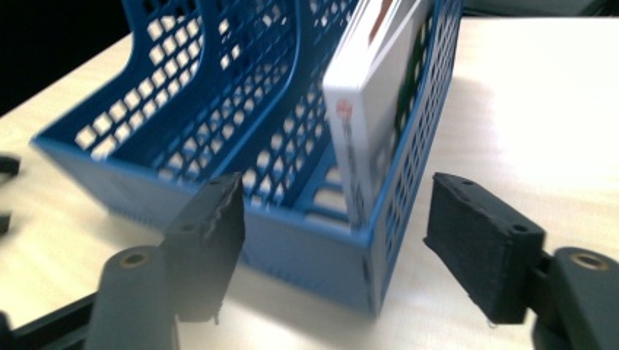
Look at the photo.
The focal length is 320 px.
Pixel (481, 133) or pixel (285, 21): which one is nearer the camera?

pixel (481, 133)

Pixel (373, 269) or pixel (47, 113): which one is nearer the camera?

pixel (373, 269)

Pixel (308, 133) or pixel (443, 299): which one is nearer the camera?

pixel (443, 299)

